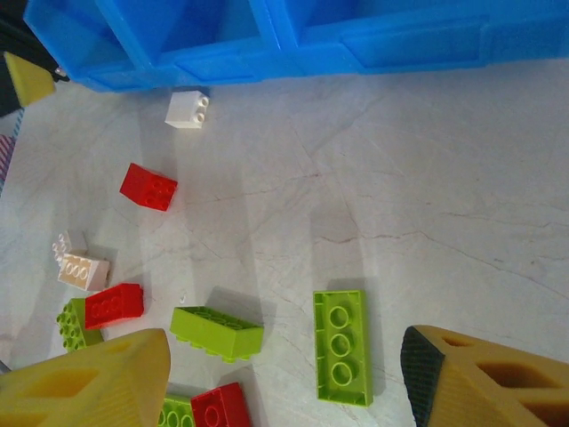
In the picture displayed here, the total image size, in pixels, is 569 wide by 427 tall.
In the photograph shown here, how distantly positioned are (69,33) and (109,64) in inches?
3.35

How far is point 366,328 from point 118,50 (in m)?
0.422

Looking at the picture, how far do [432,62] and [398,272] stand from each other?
0.121 meters

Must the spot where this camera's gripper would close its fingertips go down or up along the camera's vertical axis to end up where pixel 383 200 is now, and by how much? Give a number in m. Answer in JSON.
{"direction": "up", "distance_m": 0.044}

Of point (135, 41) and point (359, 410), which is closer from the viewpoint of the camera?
point (359, 410)

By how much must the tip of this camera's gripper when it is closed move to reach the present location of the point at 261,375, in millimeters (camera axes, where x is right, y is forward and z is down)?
(-15, 153, 79)

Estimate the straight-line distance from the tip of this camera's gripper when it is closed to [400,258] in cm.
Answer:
13.6

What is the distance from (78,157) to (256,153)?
12.30 inches

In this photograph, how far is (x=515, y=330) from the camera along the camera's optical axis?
171 millimetres

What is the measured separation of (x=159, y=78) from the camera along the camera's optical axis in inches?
12.51

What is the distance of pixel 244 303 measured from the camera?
26.7 centimetres

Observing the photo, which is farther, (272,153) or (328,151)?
(272,153)

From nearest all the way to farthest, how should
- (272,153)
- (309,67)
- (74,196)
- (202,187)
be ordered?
(309,67), (272,153), (202,187), (74,196)

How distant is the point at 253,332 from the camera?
0.796 ft

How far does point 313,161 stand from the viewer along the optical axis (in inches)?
10.13

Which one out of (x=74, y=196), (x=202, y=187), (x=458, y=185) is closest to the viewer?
(x=458, y=185)

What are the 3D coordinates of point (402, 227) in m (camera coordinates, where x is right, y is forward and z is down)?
(0.074, 0.212, 0.008)

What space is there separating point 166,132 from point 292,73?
177mm

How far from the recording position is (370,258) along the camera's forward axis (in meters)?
0.219

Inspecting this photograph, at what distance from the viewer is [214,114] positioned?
0.330 metres

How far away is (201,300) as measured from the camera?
0.960ft

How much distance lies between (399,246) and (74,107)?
513 mm

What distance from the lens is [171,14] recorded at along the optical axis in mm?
308

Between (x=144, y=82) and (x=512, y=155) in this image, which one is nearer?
(x=512, y=155)

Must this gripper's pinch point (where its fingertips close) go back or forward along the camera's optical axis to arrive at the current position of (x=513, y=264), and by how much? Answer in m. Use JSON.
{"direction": "forward", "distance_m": 0.084}

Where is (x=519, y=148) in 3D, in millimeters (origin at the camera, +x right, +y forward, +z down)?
(128, 185, -36)

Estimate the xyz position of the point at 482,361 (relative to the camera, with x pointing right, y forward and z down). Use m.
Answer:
(0.041, 0.070, 0.030)
